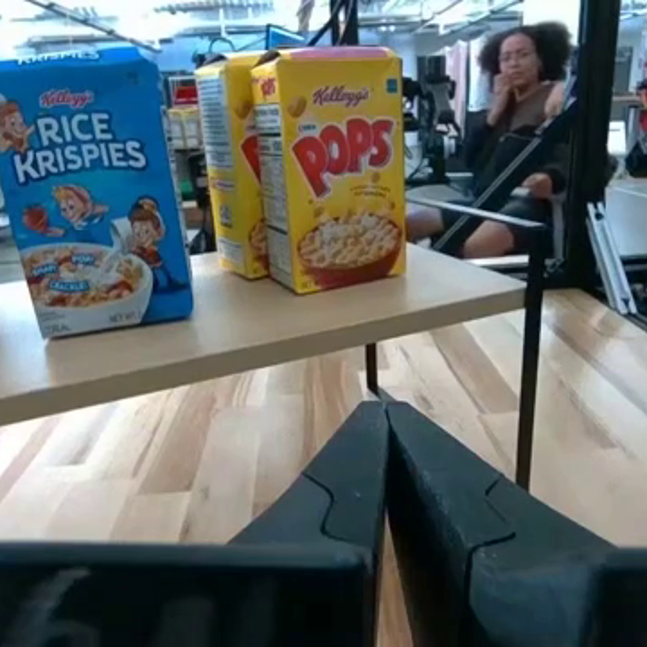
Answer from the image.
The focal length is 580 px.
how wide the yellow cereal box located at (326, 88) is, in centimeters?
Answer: Approximately 7.8 centimeters
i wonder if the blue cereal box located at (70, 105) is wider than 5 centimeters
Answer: Yes
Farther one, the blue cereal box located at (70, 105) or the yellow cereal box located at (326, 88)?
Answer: The yellow cereal box
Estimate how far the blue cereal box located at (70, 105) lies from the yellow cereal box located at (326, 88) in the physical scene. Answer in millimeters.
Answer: Approximately 121 millimeters
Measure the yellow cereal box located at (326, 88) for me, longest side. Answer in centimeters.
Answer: Approximately 12.2 centimeters
